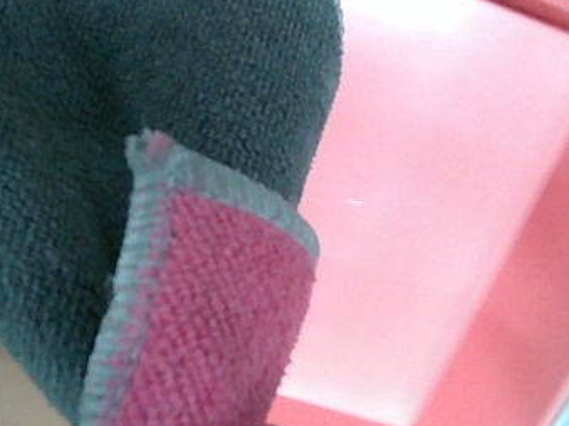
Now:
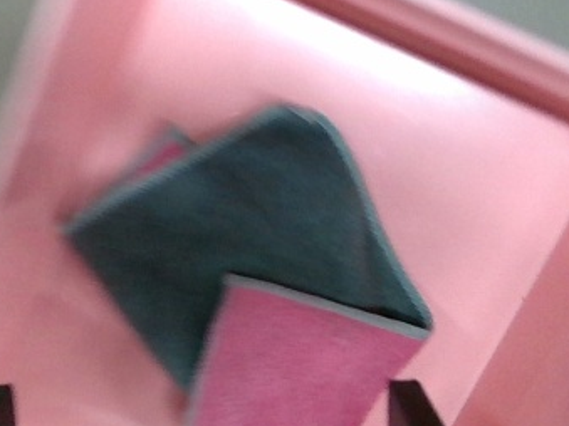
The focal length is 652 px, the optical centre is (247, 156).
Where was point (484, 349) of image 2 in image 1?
[517, 217]
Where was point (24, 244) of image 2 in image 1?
hidden
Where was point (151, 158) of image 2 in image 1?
hidden
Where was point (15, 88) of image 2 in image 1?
hidden
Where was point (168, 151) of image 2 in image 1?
hidden
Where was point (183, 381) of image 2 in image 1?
hidden
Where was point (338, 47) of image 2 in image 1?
out of view
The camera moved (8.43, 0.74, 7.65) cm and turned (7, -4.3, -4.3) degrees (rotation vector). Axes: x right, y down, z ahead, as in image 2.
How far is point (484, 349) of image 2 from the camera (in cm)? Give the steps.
Same point in image 1: (517, 217)
Lens distortion: small
Corrected for the turn = (517, 217) rotated by (-7, 4.3, 4.3) degrees = (574, 326)
Parallax in x = 574 - 484 = 90 px
Pixels from centre = 574 - 247 = 327 px
Depth = (focal length * move right - pixels from centre * move ahead) / parallax = (652 * 8.43 - 327 * 7.65) / 90 = (5496.36 - 2501.55) / 90 = 2994.81 / 90 = 33.3 cm
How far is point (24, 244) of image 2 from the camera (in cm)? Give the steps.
Same point in image 1: hidden, so can't triangulate
Estimated depth ~ 29.3 cm
